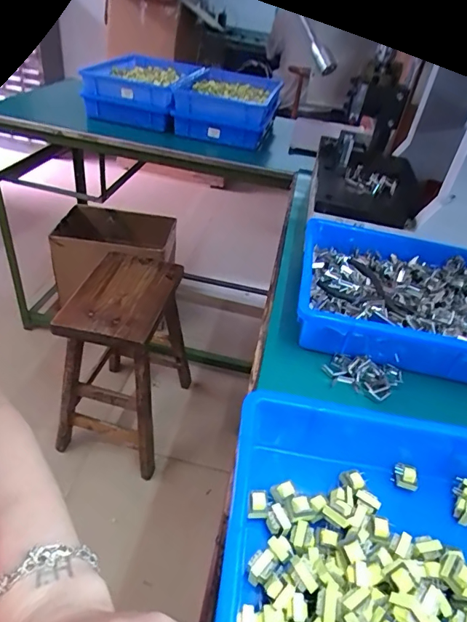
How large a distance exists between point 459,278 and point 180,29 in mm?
2040

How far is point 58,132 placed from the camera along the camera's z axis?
3.363 feet

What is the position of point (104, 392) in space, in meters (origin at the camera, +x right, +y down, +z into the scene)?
(-0.319, 0.200, 1.071)

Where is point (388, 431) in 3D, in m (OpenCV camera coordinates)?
(0.133, 0.103, 0.372)

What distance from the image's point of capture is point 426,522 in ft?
1.217

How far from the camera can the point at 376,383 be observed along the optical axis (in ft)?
1.588

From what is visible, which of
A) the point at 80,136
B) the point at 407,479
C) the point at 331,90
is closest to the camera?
the point at 407,479

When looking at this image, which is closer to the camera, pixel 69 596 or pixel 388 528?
pixel 69 596

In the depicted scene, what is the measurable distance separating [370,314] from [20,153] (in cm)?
220.9

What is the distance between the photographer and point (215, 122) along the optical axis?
105.3 centimetres

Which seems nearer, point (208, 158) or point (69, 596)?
point (69, 596)

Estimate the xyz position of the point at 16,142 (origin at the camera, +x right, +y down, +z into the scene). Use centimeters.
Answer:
(-110.1, -85.8, 219.7)

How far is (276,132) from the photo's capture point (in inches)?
49.15

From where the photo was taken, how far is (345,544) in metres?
0.312

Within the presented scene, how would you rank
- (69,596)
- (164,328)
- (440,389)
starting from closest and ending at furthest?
(69,596) < (440,389) < (164,328)

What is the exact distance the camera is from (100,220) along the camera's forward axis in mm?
1548

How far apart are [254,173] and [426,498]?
80.1 cm

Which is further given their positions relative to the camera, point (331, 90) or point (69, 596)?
point (331, 90)

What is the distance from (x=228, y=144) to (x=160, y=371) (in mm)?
695

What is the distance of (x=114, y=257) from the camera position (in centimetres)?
110.0

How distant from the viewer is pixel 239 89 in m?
1.166

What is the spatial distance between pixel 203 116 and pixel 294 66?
55.06 inches

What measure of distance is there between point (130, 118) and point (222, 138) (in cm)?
23.1
